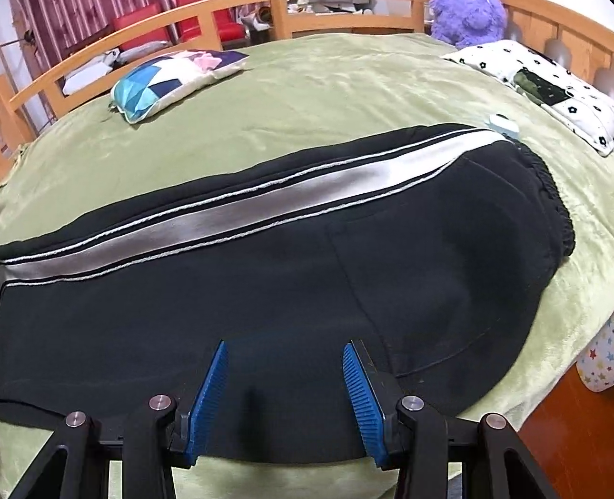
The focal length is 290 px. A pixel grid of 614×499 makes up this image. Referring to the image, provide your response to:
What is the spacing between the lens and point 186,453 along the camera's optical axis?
0.190 feet

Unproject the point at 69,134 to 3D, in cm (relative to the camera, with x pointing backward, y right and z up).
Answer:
(-66.8, -75.3, 39.8)

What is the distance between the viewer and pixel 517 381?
0.177m

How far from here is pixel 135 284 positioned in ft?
0.789

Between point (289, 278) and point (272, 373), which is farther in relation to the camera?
point (289, 278)

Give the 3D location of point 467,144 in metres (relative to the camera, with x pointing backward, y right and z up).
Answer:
(-0.267, 0.172, 0.114)

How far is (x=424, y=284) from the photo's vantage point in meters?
0.213

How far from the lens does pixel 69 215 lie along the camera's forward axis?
14.22 inches

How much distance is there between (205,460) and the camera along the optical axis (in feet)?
0.510

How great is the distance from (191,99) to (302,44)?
536 mm

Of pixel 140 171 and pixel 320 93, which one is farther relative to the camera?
pixel 320 93

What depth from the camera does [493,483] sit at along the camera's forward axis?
0.138 ft

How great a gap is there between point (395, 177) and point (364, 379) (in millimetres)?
226

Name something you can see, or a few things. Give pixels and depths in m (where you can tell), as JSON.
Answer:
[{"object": "pants", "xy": [279, 291], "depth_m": 0.222}, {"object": "elastic waistband", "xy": [550, 195]}]

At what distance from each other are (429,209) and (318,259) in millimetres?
113

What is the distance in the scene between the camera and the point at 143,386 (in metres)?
0.178

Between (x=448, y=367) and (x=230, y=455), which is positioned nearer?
(x=230, y=455)

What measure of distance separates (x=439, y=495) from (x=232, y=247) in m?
0.237
